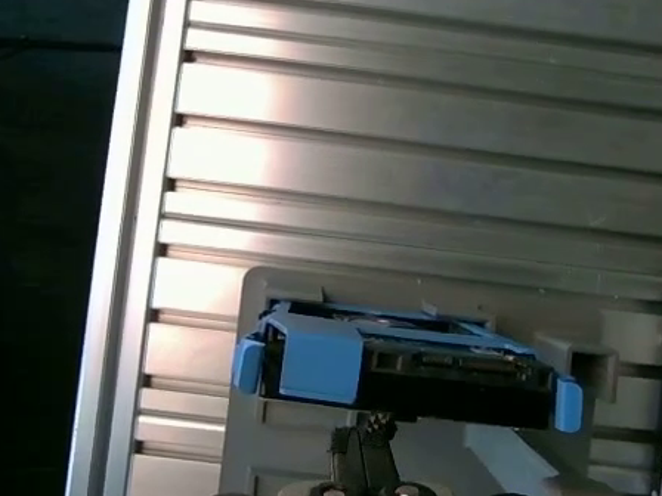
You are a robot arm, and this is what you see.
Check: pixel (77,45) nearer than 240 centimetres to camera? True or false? True
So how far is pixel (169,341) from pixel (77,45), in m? Looks like 0.968 metres.
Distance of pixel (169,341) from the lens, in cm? 35.2 centimetres from the camera.
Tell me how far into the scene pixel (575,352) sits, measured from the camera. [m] Around 0.315 metres.
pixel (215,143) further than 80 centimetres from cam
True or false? False
